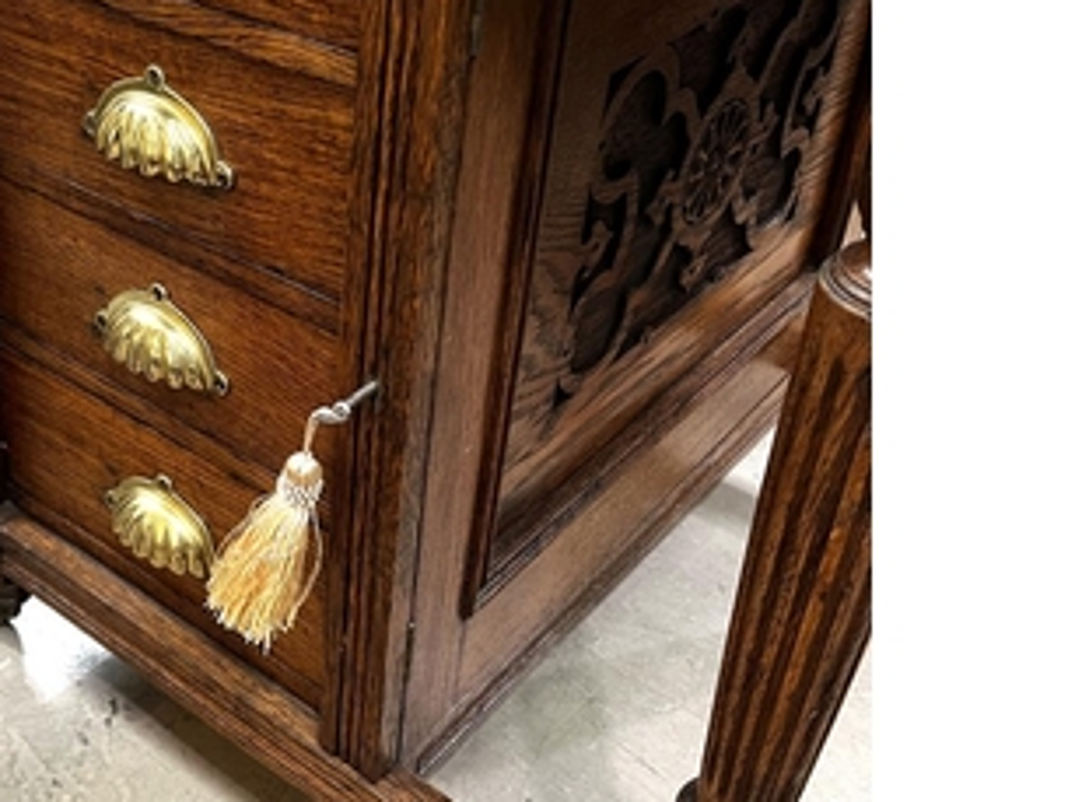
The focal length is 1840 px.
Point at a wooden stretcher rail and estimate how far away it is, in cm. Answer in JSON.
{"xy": [330, 782], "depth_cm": 114.3}
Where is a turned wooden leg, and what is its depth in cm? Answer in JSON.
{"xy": [761, 719], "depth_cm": 91.4}
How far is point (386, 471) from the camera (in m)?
1.008
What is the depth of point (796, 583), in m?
0.873
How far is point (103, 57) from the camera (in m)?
1.042
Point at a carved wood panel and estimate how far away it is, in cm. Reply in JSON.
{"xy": [681, 166], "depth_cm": 118.0}
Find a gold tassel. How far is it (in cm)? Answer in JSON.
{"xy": [278, 544], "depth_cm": 100.5}
